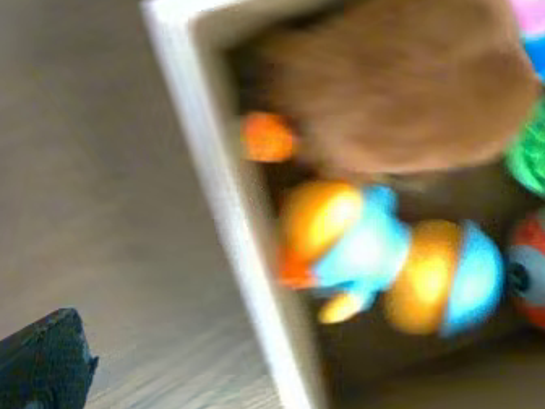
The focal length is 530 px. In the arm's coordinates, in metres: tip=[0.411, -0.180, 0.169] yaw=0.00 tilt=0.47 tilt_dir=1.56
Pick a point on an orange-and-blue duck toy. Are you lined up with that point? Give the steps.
Orange-and-blue duck toy: at (356, 255)
Going straight down, the gripper lands at: (341, 235)
Error right in the image ~ 0.006 m
Error up in the image ~ -0.009 m
Image right, in the arm's axes = (cos(yaw), sin(yaw)) = (cos(0.00), sin(0.00)) = (1.000, 0.000)
Image up, in the arm's axes = (-sin(yaw), cos(yaw)) = (0.000, 1.000)
Move = error right * image right + error up * image up = 0.006 * (1.000, 0.000) + (-0.009) * (0.000, 1.000) = (0.006, -0.009) m
New position = tip + move = (0.411, -0.180) + (0.006, -0.009) = (0.417, -0.189) m
Distance to move = sqrt(0.006**2 + (-0.009)**2) = 0.011 m
Lined up (within 0.02 m)? 0.011 < 0.02, so yes
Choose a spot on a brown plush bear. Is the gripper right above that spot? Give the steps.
Brown plush bear: at (403, 85)
Going straight down, the gripper lands at: (341, 235)
Error right in the image ~ 0.021 m
Error up in the image ~ 0.058 m
Image right, in the arm's axes = (cos(yaw), sin(yaw)) = (cos(0.00), sin(0.00)) = (1.000, 0.000)
Image up, in the arm's axes = (-sin(yaw), cos(yaw)) = (0.000, 1.000)
Move = error right * image right + error up * image up = 0.021 * (1.000, 0.000) + 0.058 * (0.000, 1.000) = (0.021, 0.058) m
New position = tip + move = (0.411, -0.180) + (0.021, 0.058) = (0.432, -0.122) m
Distance to move = sqrt(0.021**2 + 0.058**2) = 0.062 m
Lined up (within 0.02 m)? 0.062 >= 0.02, so no
